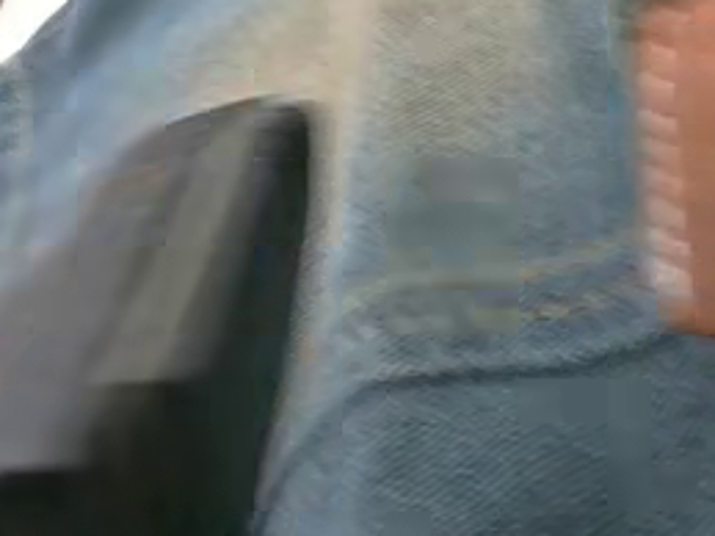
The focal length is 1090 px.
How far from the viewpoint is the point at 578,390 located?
10.6 cm

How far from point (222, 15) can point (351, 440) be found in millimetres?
104

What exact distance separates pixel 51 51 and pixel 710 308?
20.8cm

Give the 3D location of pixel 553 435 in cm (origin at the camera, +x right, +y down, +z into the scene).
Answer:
(1.9, 1.6, 10.5)

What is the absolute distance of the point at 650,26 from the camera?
9.1 cm

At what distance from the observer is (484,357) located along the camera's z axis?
0.369 ft

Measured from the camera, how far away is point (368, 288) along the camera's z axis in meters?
0.125

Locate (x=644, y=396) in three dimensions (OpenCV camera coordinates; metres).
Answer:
(0.027, 0.012, 0.102)

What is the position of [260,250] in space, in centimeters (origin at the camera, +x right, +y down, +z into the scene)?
(-0.6, -0.1, 7.5)

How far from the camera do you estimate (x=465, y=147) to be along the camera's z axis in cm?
13.0

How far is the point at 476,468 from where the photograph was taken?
0.351 ft

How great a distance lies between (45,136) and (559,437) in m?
0.189

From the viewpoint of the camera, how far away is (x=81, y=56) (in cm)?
24.7

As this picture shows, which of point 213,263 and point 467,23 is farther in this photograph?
point 467,23

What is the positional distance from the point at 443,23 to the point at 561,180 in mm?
36

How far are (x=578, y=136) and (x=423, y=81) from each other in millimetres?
27

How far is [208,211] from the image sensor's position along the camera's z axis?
2.86 inches

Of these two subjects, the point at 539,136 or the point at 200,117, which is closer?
the point at 200,117

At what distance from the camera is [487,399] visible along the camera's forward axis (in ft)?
0.361
